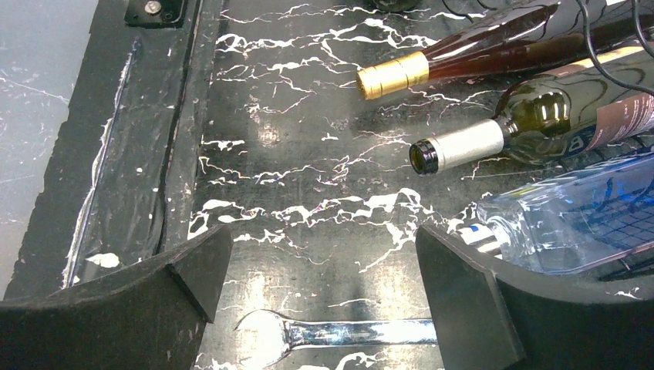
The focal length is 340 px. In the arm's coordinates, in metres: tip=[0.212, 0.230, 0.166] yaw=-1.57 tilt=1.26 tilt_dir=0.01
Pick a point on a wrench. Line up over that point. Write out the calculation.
Wrench: at (278, 334)
Spot straight below the gripper: (327, 276)
Error right in the image ~ -0.041 m
Error up in the image ~ -0.046 m
Image right, in the arm's axes = (cos(yaw), sin(yaw)) = (cos(-1.57), sin(-1.57)) = (0.001, -1.000)
Image up, in the arm's axes = (-sin(yaw), cos(yaw)) = (1.000, 0.001)
Move = error right * image right + error up * image up = -0.041 * (0.001, -1.000) + (-0.046) * (1.000, 0.001) = (-0.046, 0.041) m
Goal = tip + move = (0.212, 0.230) + (-0.046, 0.041) = (0.166, 0.271) m
Length of the move = sqrt((-0.046)**2 + 0.041**2) = 0.062 m
Already lined up (within 0.02 m)? 0.062 >= 0.02, so no
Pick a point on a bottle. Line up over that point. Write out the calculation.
Bottle: at (527, 38)
Spot straight below the gripper: (327, 276)
Error right in the image ~ 0.184 m
Error up in the image ~ 0.198 m
Image right, in the arm's axes = (cos(yaw), sin(yaw)) = (cos(-1.57), sin(-1.57)) = (0.001, -1.000)
Image up, in the arm's axes = (-sin(yaw), cos(yaw)) = (1.000, 0.001)
Move = error right * image right + error up * image up = 0.184 * (0.001, -1.000) + 0.198 * (1.000, 0.001) = (0.198, -0.184) m
Goal = tip + move = (0.212, 0.230) + (0.198, -0.184) = (0.410, 0.046) m
Length of the move = sqrt(0.198**2 + (-0.184)**2) = 0.270 m
Already lined up (within 0.02 m)? 0.270 >= 0.02, so no
